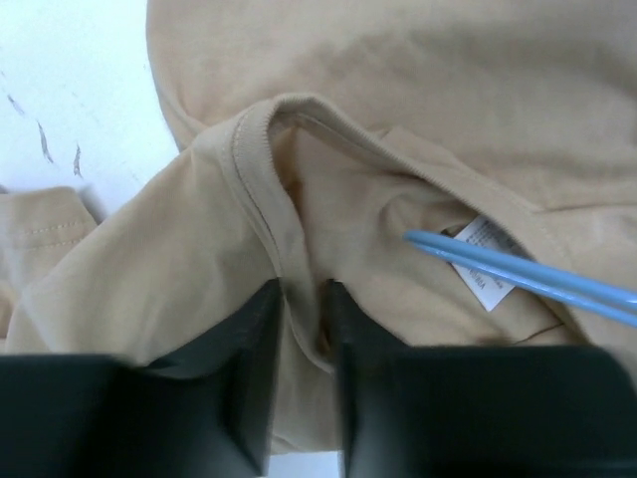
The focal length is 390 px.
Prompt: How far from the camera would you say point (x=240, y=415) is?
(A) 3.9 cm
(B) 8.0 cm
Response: B

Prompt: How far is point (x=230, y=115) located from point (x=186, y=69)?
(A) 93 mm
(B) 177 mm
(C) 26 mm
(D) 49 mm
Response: C

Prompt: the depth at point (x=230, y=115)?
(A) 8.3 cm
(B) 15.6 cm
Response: B

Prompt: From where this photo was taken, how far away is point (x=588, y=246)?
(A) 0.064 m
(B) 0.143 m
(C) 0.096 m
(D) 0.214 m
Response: B

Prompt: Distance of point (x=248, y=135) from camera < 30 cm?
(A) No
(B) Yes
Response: B

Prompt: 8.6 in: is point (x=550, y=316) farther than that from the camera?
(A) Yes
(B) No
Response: B

